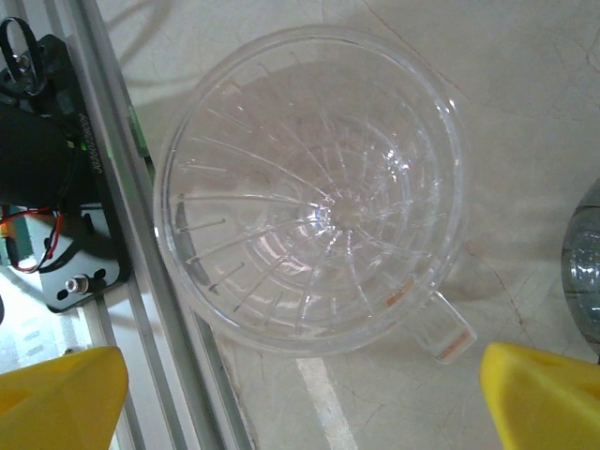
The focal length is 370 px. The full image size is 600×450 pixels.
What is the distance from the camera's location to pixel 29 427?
2.45 inches

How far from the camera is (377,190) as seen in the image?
0.610 feet

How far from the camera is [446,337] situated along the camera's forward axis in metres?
0.172

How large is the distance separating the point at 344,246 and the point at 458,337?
0.068 m

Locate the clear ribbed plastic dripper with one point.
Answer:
[309,187]

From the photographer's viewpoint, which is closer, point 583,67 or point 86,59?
point 583,67

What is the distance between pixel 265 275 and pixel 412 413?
9.8 cm

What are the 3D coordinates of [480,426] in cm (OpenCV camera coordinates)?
(8.3, 9.0, 16.4)

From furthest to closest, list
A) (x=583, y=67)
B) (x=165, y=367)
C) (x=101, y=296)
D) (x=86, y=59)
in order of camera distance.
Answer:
(x=86, y=59), (x=101, y=296), (x=165, y=367), (x=583, y=67)

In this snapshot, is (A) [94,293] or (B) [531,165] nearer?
(B) [531,165]

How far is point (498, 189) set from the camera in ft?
0.558

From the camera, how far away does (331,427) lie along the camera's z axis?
0.187 meters

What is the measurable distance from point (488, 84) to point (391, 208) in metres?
0.075

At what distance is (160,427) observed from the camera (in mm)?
221

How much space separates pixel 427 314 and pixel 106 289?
0.194 m

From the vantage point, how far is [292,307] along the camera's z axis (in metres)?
0.191

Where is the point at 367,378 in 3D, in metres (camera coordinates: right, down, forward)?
(0.036, 0.076, 0.183)

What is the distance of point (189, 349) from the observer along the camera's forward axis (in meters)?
0.222
